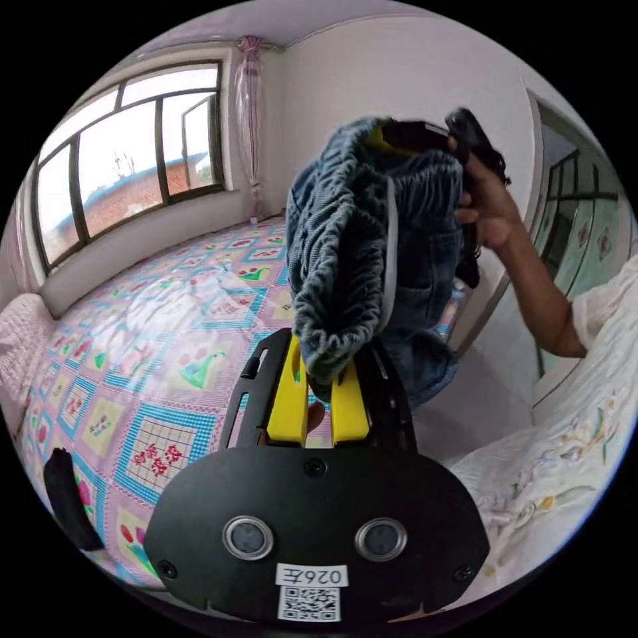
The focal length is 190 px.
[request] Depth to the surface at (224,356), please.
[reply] 48.5 centimetres
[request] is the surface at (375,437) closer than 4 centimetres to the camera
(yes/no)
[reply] no
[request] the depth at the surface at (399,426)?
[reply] 6.4 centimetres
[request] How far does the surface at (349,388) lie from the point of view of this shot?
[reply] 8.0 centimetres
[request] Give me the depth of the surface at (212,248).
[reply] 116.3 centimetres
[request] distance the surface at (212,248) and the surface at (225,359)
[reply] 107.6 centimetres
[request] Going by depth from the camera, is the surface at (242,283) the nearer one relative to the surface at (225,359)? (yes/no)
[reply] no
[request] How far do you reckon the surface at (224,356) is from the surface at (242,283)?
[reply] 42.0 centimetres
